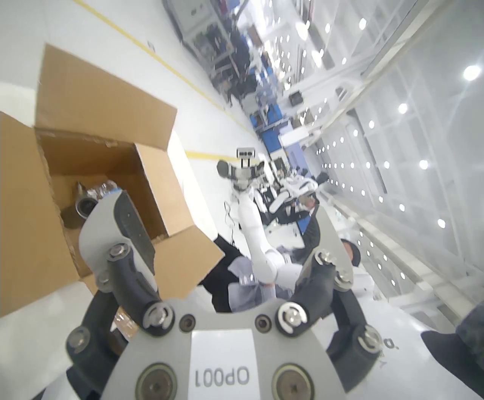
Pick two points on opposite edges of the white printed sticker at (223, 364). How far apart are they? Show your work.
Real span ≈ 1.9 cm
Endpoints: (190, 364), (256, 364)
Span in pixels = 256 - 190 = 66 px
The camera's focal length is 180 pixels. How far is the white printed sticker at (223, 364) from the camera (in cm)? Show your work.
Distance = focal length × real span / span in pixels = 180 × 1.9 / 66 = 5.2 cm
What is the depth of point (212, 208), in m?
2.40
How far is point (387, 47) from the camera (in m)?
3.62
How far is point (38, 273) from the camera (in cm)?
17.3
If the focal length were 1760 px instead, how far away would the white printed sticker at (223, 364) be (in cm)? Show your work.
Distance = focal length × real span / span in pixels = 1760 × 1.9 / 66 = 50.7 cm
